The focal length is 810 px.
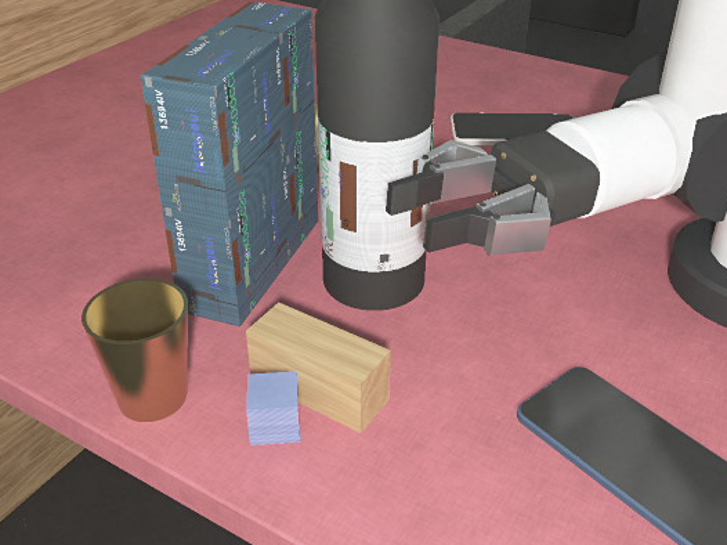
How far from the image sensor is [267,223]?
660 millimetres

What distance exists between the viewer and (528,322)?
25.90 inches

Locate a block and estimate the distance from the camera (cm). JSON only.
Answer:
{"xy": [322, 364], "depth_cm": 55.1}

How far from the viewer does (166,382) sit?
0.554 metres

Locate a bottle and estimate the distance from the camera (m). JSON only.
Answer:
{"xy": [373, 111], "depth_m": 0.562}

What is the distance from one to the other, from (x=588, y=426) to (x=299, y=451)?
197 millimetres

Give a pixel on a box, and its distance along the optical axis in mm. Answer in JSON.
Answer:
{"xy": [235, 155], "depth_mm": 579}

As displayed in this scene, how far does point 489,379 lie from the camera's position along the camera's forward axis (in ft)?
1.990

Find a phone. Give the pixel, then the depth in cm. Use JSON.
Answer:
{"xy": [647, 464], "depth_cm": 53.3}

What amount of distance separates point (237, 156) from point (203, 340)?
15.2 centimetres

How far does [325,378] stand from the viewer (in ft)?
1.821

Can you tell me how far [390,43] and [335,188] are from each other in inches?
4.97

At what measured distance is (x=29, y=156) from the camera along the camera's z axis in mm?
876

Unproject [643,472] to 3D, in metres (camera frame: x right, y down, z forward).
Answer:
(0.180, 0.128, 0.528)

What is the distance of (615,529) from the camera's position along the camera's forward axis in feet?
1.653

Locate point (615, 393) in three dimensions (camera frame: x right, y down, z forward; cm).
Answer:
(18.0, 8.6, 58.4)

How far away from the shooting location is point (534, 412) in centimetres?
56.9
